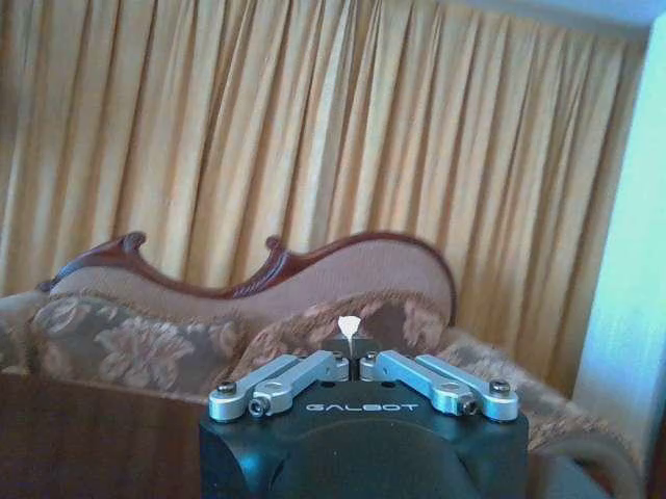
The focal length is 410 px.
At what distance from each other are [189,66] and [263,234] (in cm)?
96.8

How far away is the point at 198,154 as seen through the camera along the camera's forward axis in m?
2.14

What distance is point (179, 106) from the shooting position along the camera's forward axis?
2.14 m

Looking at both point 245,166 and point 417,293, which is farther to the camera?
point 245,166

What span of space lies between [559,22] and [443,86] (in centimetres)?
69.9

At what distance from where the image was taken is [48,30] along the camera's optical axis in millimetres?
2061

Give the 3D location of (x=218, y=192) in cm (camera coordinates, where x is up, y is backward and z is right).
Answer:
(32.1, -220.5, -59.8)

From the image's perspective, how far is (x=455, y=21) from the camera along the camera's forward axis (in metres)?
2.23

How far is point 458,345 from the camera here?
1.47 m

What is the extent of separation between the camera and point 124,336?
139.0 centimetres

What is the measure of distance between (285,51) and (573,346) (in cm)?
235.7

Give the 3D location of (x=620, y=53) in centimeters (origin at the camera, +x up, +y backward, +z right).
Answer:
(113.0, -229.6, 166.2)

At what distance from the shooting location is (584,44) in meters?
2.29

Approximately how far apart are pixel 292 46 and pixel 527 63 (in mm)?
1310

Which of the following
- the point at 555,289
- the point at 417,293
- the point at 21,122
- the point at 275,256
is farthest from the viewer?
the point at 555,289

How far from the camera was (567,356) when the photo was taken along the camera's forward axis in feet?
7.86

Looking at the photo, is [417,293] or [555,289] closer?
[417,293]

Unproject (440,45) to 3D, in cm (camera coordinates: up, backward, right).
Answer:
(114.3, -223.2, 61.9)

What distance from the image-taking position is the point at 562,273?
7.738ft

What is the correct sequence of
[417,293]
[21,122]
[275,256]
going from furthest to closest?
[21,122], [275,256], [417,293]

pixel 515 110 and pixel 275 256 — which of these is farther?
pixel 515 110

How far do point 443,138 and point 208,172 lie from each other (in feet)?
4.28

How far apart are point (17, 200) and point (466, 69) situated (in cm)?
250.3
